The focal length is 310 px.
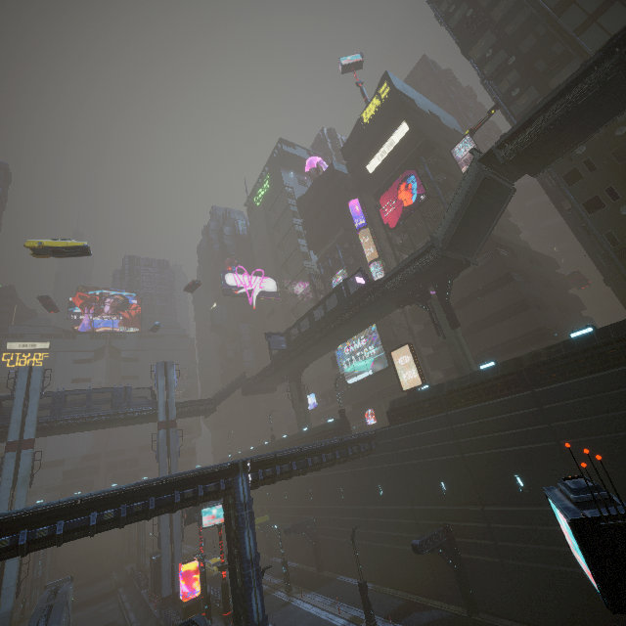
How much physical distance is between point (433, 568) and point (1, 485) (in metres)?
40.0

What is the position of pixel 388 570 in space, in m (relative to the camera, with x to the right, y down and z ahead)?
(6.38, 21.68, 26.33)

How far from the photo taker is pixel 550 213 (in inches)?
2594

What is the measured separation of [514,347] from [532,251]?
13815 millimetres

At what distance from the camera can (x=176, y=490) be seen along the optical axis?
741 inches

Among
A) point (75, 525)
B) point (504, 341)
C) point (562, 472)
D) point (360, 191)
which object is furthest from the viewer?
point (360, 191)

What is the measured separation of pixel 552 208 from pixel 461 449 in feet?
223

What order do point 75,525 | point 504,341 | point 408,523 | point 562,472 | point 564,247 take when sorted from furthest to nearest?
point 564,247, point 504,341, point 408,523, point 562,472, point 75,525

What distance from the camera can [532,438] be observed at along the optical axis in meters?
18.1

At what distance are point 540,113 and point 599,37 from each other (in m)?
13.6

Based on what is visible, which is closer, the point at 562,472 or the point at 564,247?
the point at 562,472

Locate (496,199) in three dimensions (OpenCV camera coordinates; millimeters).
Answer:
(14182, -8811, 24203)

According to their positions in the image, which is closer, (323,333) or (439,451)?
(439,451)

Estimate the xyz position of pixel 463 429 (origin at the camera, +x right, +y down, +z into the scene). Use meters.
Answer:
(10.29, 8.01, 21.45)

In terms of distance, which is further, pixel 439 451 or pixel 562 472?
pixel 439 451

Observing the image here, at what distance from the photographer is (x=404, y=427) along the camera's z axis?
83.6ft

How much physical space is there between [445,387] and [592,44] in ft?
96.4

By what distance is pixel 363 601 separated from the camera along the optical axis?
21.8 meters

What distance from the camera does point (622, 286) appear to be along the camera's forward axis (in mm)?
23688

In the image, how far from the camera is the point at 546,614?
17.3m

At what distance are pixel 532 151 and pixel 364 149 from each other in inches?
1197

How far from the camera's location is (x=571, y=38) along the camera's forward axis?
25.7m

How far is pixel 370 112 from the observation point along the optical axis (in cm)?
4625
